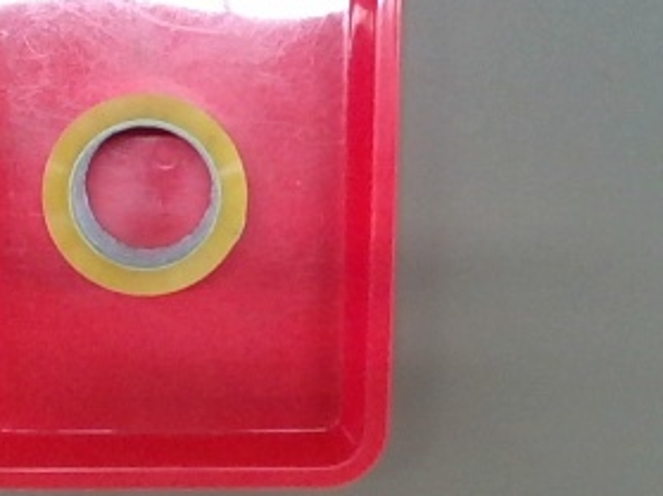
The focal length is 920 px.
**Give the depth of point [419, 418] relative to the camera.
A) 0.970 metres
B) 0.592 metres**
B

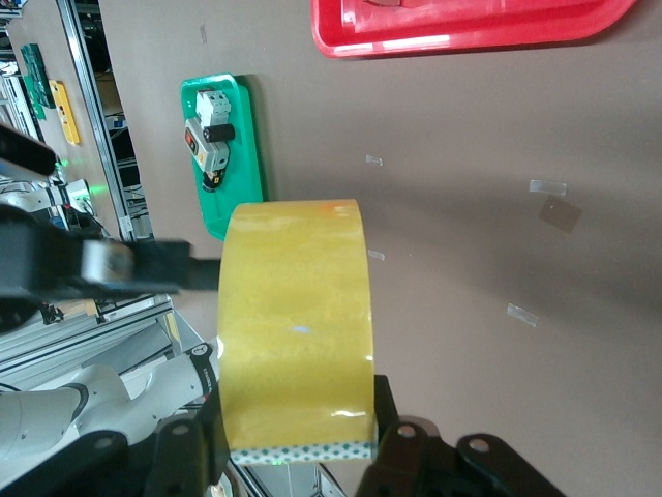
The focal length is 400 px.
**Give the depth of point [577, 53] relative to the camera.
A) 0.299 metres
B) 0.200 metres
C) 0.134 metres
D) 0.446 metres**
A

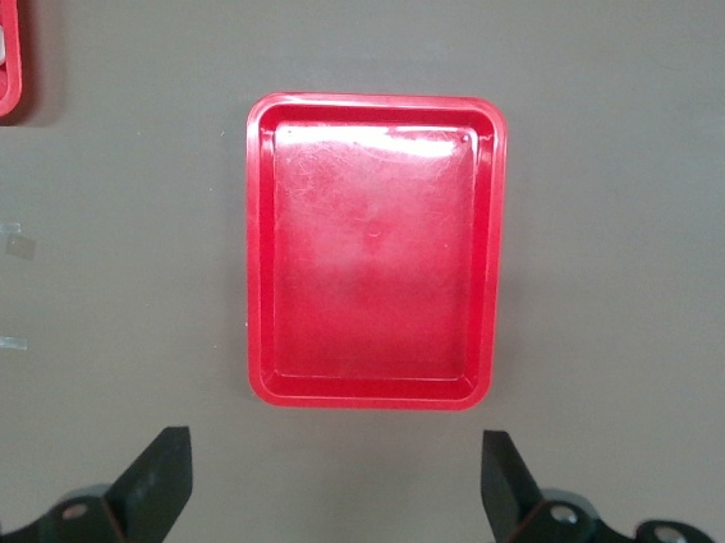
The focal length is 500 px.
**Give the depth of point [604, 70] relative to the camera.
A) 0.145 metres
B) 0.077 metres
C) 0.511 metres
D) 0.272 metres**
C

